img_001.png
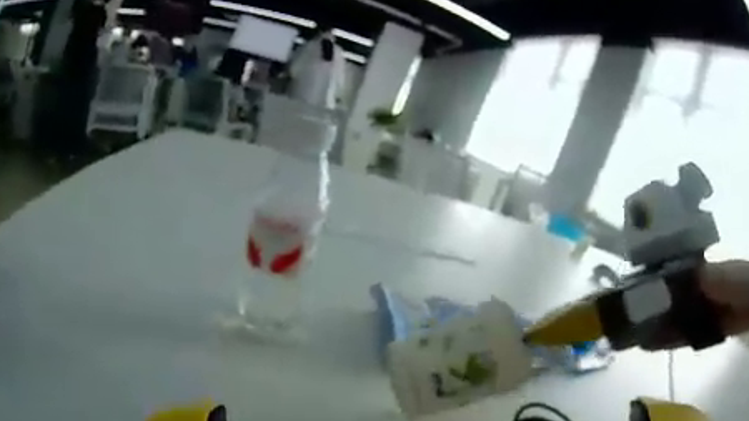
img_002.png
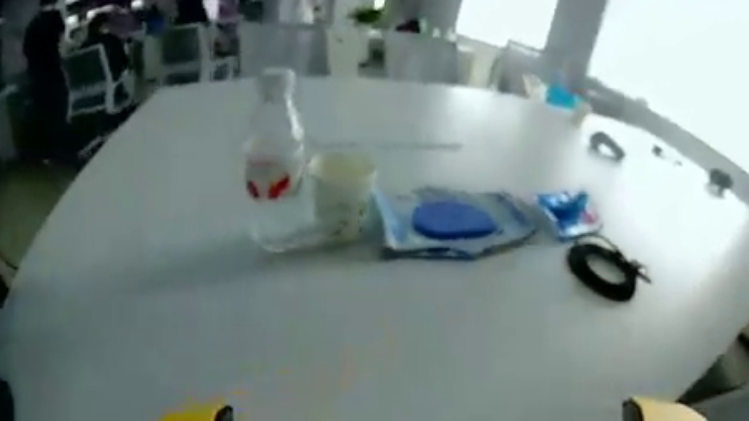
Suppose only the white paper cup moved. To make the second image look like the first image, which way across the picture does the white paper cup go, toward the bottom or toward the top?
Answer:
Toward the bottom
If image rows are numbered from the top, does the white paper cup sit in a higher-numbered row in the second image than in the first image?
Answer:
No
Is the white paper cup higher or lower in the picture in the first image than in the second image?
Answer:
Lower
